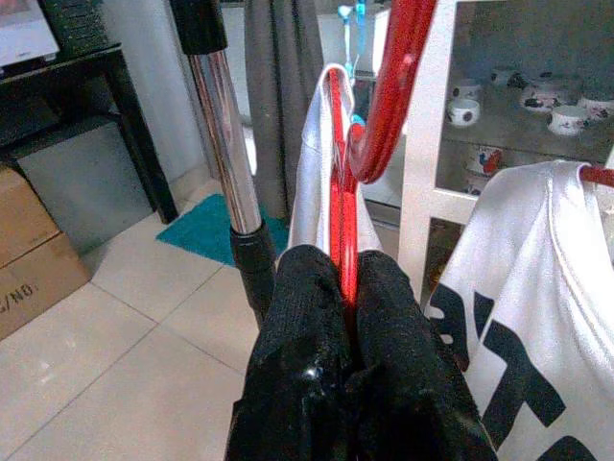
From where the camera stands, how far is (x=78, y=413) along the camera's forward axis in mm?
885

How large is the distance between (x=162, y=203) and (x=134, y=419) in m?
0.702

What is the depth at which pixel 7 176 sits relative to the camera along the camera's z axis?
102.5 cm

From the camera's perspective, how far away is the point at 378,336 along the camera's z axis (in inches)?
2.54

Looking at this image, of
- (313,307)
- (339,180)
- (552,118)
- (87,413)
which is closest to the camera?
(313,307)

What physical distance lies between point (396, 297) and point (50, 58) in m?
1.237

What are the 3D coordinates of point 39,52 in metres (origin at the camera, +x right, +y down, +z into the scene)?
(-0.679, -0.437, 0.974)

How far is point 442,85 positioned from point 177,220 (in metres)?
1.043

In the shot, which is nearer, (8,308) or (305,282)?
(305,282)

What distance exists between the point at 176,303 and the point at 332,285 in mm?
1098

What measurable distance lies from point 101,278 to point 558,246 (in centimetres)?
126.6

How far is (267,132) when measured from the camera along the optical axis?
1.072 m

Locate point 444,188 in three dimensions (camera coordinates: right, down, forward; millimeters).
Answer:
(241, -66, 691)

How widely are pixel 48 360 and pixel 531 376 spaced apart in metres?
1.138

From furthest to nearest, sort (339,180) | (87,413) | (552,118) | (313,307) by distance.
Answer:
(87,413), (552,118), (339,180), (313,307)

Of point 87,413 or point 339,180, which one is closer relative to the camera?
point 339,180

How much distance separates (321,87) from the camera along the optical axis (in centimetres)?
15.3

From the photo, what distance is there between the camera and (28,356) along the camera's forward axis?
40.21 inches

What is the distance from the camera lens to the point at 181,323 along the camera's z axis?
1.033m

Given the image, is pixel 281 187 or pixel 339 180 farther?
pixel 281 187

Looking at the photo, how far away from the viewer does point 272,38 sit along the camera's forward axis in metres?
0.932

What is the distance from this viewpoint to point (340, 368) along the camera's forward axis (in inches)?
2.39

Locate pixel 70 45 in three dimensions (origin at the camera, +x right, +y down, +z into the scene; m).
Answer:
(-0.633, -0.478, 1.024)
